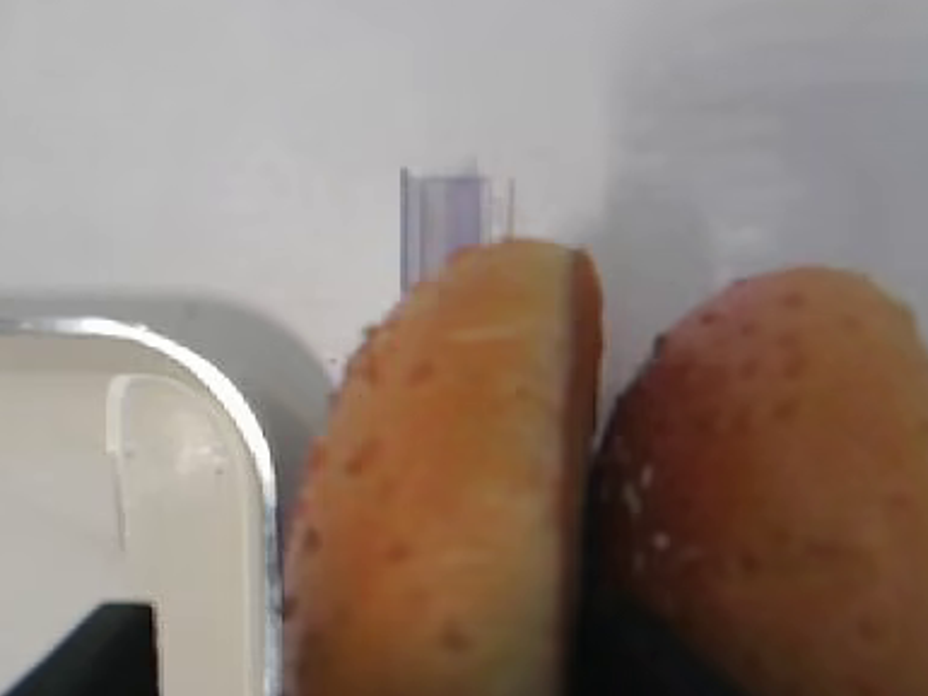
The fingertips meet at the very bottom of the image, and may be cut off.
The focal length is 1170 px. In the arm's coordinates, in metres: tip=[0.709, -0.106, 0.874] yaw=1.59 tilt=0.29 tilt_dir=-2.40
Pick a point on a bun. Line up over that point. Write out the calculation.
Bun: at (435, 547)
Where the gripper would land: (364, 678)
Error right in the image ≈ 0.009 m
Error up in the image ≈ 0.020 m
Image right, in the arm's axes = (cos(yaw), sin(yaw)) = (cos(1.59), sin(1.59)) = (-0.019, 1.000)
Image up, in the arm's axes = (-sin(yaw), cos(yaw)) = (-1.000, -0.019)
Move = error right * image right + error up * image up = 0.009 * (-0.019, 1.000) + 0.020 * (-1.000, -0.019) = (-0.020, 0.009) m
Goal = tip + move = (0.709, -0.106) + (-0.020, 0.009) = (0.689, -0.097) m
Length of the move = sqrt((-0.020)^2 + 0.009^2) = 0.022 m
Lined up to begin with (within 0.02 m)? 0.022 >= 0.02, so no
